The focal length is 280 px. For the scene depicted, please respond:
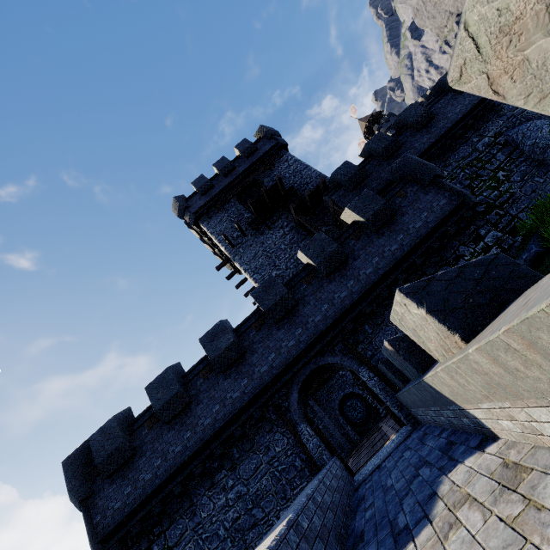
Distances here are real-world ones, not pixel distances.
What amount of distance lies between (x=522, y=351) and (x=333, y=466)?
28.7 feet

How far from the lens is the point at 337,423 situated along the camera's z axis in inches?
1009

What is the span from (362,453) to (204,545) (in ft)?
32.7

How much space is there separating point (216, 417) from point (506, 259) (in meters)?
10.8

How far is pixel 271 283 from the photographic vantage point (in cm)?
1219

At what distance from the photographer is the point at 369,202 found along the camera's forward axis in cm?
1252

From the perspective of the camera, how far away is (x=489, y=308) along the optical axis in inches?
126

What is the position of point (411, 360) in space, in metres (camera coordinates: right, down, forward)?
(2.90, 1.82, 5.86)

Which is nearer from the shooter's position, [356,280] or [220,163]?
[356,280]

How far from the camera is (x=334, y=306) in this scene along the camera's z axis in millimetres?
11438

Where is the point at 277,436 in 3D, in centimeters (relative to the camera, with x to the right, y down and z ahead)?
(8, 613, 1040)

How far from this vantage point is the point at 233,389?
11156 mm

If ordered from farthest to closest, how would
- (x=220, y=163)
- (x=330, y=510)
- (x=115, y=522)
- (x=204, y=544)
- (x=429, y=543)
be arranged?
(x=220, y=163)
(x=115, y=522)
(x=204, y=544)
(x=330, y=510)
(x=429, y=543)

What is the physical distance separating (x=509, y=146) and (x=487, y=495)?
65.2 feet

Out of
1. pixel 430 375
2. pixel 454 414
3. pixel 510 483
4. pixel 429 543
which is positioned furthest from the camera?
pixel 454 414

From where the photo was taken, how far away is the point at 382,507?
16.9 feet

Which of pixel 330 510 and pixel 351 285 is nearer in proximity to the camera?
pixel 330 510

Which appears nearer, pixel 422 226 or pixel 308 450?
pixel 308 450

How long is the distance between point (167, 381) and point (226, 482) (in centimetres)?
443

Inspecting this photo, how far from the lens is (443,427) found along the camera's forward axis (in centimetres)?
639

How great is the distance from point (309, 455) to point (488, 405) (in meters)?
8.25

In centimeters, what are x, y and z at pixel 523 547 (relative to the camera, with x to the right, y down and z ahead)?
(178, 195, 196)

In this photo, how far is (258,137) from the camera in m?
25.3
